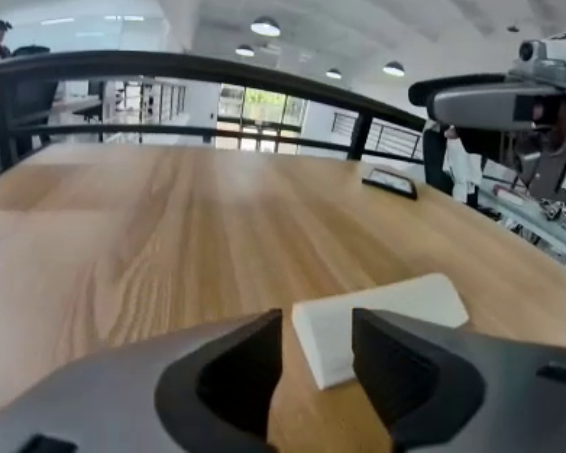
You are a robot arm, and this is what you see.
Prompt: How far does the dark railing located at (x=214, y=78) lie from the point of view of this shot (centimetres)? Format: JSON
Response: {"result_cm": 59.0}

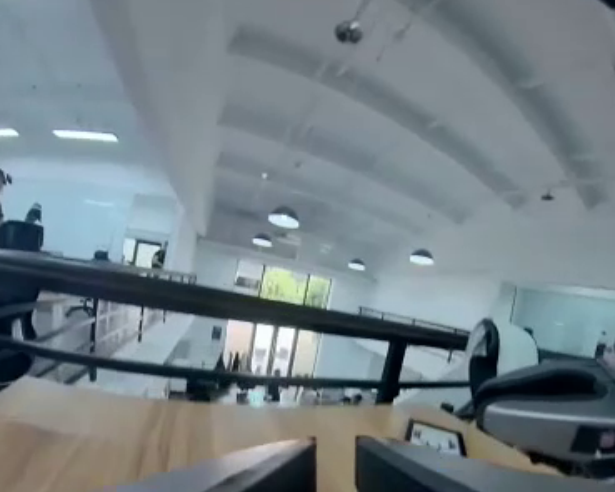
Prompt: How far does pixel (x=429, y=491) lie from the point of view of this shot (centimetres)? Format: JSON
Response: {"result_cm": 4.3}

